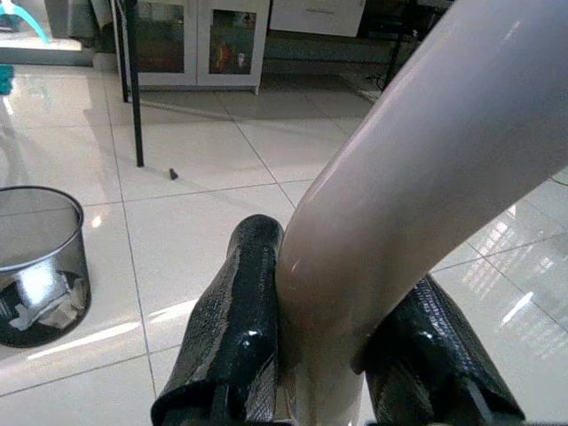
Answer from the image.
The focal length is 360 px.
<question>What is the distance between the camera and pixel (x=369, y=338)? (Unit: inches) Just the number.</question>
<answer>2.6</answer>
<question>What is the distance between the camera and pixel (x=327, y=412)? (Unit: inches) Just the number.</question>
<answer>3.1</answer>
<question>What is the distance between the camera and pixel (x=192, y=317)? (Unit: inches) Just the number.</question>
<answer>2.3</answer>
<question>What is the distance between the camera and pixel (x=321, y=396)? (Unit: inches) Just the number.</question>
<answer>2.9</answer>
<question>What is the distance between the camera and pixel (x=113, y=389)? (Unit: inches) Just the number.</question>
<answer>27.6</answer>
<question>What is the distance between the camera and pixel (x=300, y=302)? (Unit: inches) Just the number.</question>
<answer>2.4</answer>
